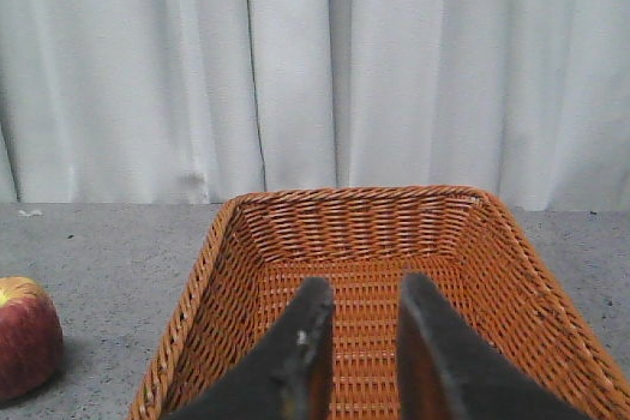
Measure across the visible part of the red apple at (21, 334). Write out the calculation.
True size ≈ 7.2 cm
Edges: (21, 277), (21, 394)
Apparent size = 394 - 277 = 117 px
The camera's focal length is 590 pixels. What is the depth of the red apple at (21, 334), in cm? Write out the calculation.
Depth = focal length × true size / apparent size = 590 × 7.2 / 117 = 36.3 cm
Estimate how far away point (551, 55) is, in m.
0.618
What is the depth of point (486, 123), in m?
0.636
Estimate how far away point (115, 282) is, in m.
0.517
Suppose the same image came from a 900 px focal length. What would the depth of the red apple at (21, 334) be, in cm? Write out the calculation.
Depth = focal length × true size / apparent size = 900 × 7.2 / 117 = 55.4 cm
